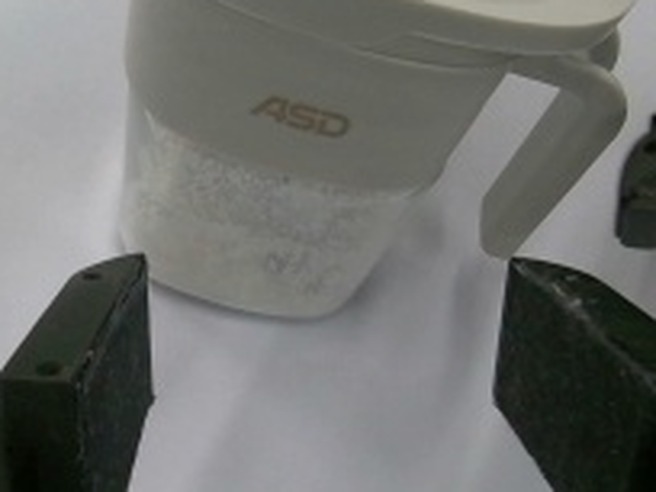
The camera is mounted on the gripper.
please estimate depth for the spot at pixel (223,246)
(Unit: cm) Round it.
18 cm

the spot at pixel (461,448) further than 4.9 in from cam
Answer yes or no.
Yes

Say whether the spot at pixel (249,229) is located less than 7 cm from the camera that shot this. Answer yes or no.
No

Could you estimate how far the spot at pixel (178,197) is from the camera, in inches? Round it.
7 in

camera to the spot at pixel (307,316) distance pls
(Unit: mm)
200 mm

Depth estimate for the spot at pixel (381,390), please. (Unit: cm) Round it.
20 cm

